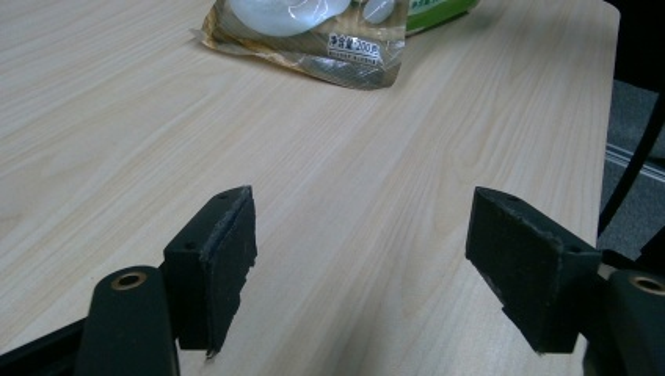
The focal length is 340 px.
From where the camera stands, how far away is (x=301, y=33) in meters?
0.219

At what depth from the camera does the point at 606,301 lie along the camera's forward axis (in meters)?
0.063

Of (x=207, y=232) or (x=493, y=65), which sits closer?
(x=207, y=232)

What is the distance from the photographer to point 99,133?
0.187m

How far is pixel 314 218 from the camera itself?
0.538ft

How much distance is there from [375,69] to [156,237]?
160 mm

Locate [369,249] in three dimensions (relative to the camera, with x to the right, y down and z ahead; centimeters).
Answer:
(1.7, 2.8, 15.6)

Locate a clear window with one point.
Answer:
(314, 30)

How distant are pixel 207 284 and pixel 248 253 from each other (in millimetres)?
27

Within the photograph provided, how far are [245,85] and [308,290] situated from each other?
142 mm

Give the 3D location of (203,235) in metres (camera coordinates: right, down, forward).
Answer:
(-0.028, 0.010, 0.073)

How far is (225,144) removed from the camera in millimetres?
189

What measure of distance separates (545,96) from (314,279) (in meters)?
0.208

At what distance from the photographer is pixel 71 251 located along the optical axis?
0.146 metres

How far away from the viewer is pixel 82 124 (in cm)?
19.0

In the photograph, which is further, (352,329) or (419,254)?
(419,254)

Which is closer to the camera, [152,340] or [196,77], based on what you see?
[152,340]

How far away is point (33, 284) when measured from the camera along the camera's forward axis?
0.448 ft
